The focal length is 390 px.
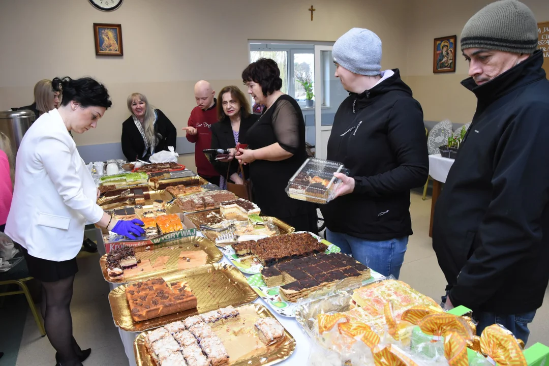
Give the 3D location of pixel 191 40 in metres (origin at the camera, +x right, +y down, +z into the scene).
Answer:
(-1.12, -1.92, 5.21)

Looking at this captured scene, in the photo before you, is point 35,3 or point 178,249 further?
point 35,3

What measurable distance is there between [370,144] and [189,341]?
1.12m

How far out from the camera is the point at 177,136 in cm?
539

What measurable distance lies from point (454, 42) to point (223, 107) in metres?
4.44

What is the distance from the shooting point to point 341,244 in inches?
79.7

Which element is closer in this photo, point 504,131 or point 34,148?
point 504,131

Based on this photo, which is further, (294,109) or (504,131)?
(294,109)

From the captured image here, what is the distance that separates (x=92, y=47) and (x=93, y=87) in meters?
3.32

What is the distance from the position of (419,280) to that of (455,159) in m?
2.30

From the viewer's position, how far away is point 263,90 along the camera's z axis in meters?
2.60

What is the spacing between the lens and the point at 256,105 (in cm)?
511

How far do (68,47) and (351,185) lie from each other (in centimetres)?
434

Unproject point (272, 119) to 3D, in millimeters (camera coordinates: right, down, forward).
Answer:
(-15, -429, 2600)

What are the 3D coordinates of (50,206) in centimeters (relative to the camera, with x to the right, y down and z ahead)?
(-108, 11, 187)

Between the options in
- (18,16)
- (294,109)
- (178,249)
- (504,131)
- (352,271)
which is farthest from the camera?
(18,16)

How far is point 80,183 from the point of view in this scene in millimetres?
1849

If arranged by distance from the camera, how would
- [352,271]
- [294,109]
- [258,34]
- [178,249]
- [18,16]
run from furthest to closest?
[258,34]
[18,16]
[294,109]
[178,249]
[352,271]

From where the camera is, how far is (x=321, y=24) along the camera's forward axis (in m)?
6.09

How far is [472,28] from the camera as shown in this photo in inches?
49.5

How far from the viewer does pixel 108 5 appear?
15.4 ft

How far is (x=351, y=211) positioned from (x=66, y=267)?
4.87ft

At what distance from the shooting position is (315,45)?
20.2 feet
